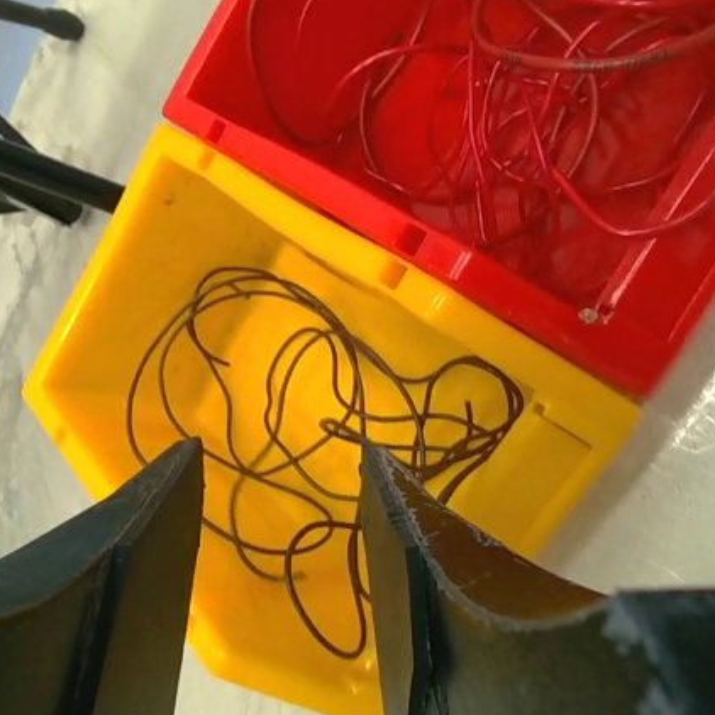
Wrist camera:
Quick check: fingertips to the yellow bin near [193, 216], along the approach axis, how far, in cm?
About 12.9cm along the axis.
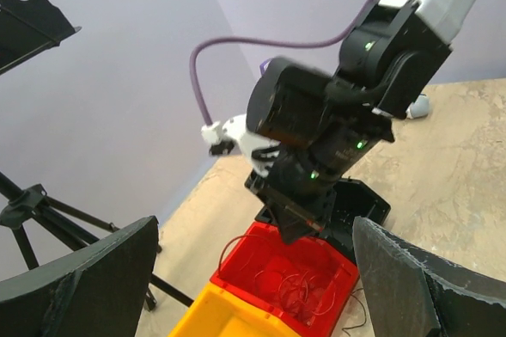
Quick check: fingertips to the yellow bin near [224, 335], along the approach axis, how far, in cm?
About 6.9cm along the axis.
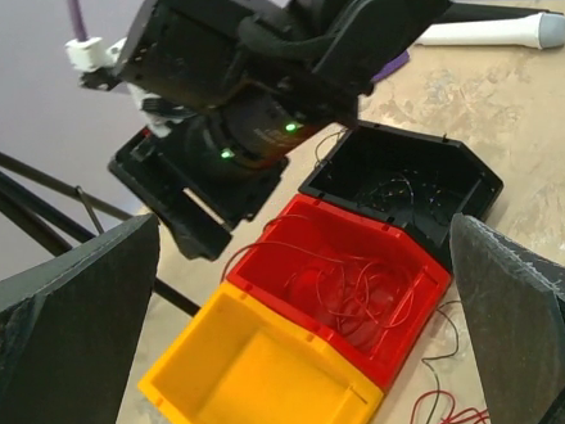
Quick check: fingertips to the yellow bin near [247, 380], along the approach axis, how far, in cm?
About 7.4cm along the axis.
